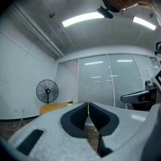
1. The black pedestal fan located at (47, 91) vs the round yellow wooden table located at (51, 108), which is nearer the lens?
The round yellow wooden table.
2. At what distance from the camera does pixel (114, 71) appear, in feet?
Roughly 4.2 feet.
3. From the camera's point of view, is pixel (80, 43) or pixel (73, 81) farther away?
Pixel (80, 43).
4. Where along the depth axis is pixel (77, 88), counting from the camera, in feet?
Roughly 5.1 feet.
